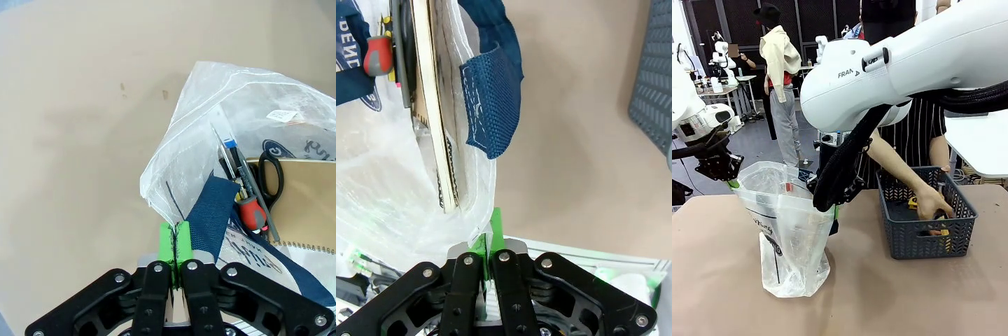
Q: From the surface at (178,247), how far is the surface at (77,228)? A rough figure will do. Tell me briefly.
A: Straight-line distance, the surface at (178,247) to the surface at (77,228): 27 centimetres.
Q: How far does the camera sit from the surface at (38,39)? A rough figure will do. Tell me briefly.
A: Seen from the camera, the surface at (38,39) lies at a depth of 30 centimetres.
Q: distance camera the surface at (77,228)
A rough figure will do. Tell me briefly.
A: From the viewpoint of this photo, the surface at (77,228) is 35 centimetres away.
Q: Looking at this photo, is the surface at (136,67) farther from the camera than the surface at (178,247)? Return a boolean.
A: True
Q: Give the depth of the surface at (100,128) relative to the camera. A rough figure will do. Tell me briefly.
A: The z-distance from the camera to the surface at (100,128) is 33 centimetres.
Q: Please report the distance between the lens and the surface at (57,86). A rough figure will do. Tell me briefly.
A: The z-distance from the camera to the surface at (57,86) is 32 centimetres.
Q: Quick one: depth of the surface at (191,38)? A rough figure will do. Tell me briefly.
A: The surface at (191,38) appears at a camera distance of 33 centimetres.
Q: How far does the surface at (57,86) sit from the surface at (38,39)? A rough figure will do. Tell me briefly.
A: Measured in 3D, the distance from the surface at (38,39) to the surface at (57,86) is 8 centimetres.
